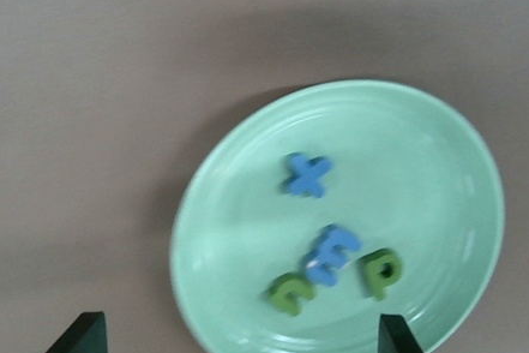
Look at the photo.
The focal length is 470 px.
the small green letter near (383,268) - width = 26 mm
distance between the small green letter near (383,268) and the green plate near (413,184) = 60 mm
measured depth of the small green letter near (383,268) = 306 mm
